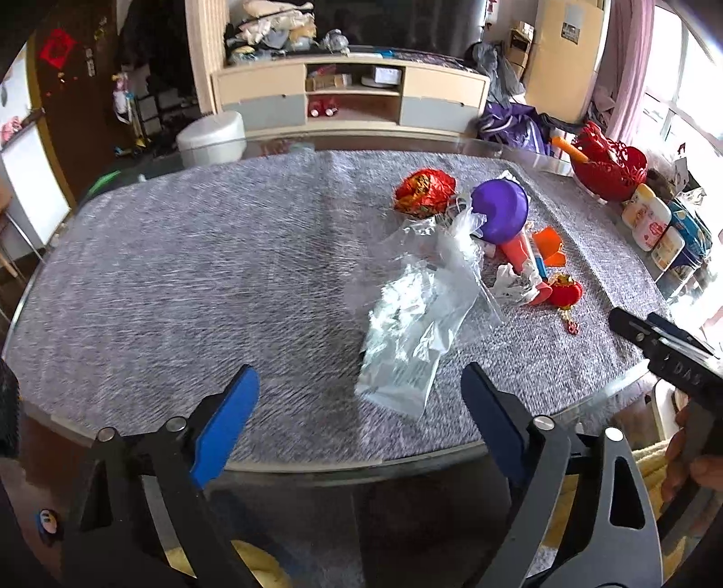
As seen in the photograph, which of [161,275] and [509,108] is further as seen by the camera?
[509,108]

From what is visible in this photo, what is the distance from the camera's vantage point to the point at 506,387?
17.9cm

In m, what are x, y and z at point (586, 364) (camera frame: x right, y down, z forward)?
(0.207, 0.067, 0.189)

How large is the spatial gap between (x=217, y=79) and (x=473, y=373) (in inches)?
64.01

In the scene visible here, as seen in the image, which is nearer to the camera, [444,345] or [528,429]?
[528,429]

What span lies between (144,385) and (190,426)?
0.505 feet

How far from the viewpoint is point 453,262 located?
0.757 feet

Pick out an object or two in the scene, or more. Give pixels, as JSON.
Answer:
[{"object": "clear plastic bag", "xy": [416, 334]}]

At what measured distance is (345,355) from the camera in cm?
19.0

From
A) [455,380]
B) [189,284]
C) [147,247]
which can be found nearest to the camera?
[455,380]

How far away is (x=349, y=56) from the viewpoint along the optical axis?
3.420 feet

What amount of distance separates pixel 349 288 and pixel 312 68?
4.890 feet

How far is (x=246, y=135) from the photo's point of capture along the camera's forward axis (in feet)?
4.15

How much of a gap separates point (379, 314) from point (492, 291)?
0.10m

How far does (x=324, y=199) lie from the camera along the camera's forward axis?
304mm

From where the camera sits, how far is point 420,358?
0.18 meters

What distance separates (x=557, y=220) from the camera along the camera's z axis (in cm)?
31.6

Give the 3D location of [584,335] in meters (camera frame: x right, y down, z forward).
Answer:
(0.220, 0.044, 0.209)
